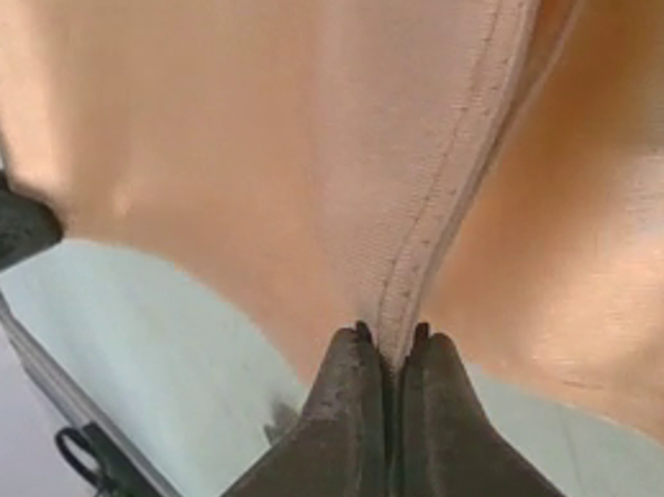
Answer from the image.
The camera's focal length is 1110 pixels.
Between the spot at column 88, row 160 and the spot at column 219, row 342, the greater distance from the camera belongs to the spot at column 219, row 342.
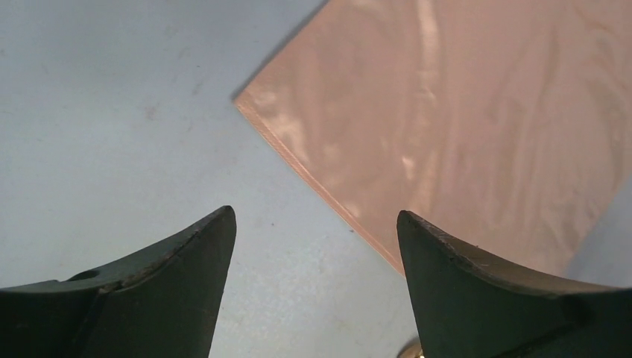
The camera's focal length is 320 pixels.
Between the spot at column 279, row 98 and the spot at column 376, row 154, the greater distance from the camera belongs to the spot at column 376, row 154.
